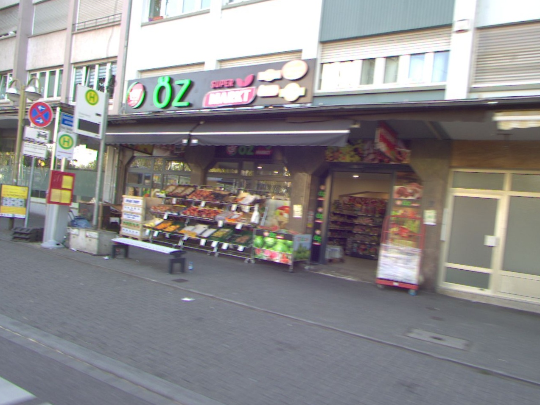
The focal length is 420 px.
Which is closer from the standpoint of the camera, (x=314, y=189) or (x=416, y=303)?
(x=416, y=303)

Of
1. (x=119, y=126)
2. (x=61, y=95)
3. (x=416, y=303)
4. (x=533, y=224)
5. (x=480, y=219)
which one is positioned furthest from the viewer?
(x=61, y=95)

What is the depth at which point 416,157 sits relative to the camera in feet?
30.1

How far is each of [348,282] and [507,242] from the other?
10.9 feet

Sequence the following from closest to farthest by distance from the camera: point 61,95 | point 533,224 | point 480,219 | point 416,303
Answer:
point 416,303
point 533,224
point 480,219
point 61,95

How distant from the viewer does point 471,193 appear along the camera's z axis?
8.78 meters

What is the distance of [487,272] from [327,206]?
4.02 m

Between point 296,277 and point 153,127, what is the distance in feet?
17.4

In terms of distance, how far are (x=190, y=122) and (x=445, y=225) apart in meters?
6.40

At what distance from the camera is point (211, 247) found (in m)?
12.1

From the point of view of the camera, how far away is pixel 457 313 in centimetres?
708

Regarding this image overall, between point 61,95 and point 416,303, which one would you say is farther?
point 61,95

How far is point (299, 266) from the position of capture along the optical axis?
10554 mm

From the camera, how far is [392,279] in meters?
8.69

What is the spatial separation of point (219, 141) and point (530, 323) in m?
6.91

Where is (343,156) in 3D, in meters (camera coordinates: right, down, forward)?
(1.80, -1.07, 10.18)

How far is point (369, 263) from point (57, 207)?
862 centimetres

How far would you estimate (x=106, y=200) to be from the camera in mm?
15003

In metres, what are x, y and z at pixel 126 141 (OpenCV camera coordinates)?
(-3.78, -1.54, 11.22)

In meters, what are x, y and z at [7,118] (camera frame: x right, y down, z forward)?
(-9.00, -2.75, 14.81)

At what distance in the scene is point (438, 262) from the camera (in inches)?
345

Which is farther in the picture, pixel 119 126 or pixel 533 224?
pixel 119 126

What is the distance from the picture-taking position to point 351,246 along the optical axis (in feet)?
48.0
